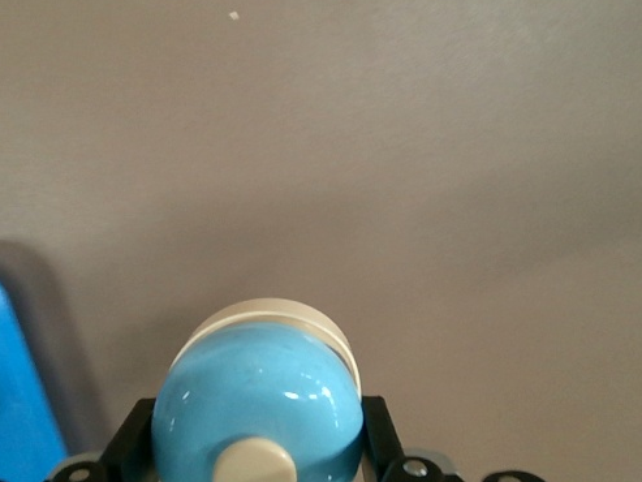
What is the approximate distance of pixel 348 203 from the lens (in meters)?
0.311

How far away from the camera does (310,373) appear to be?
0.125 m

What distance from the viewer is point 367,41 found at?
11.56 inches

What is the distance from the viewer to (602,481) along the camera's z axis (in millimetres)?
351

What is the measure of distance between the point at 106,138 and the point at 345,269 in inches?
6.64

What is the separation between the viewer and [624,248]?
0.319m

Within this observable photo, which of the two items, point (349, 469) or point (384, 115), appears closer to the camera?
point (349, 469)

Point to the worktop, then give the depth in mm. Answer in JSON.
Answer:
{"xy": [395, 116], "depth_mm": 302}

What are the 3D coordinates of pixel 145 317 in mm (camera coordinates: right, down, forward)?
(-115, 50, 324)

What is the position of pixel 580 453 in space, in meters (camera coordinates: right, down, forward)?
(0.173, 0.143, 0.347)

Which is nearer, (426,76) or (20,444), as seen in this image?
(426,76)

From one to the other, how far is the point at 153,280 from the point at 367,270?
0.137 meters

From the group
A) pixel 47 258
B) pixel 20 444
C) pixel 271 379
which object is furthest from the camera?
pixel 20 444

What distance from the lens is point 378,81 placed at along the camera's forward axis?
298 millimetres

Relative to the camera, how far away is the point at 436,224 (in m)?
0.314

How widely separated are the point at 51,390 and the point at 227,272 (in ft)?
0.489

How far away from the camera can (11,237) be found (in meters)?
0.312

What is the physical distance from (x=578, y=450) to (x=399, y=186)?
8.52 inches
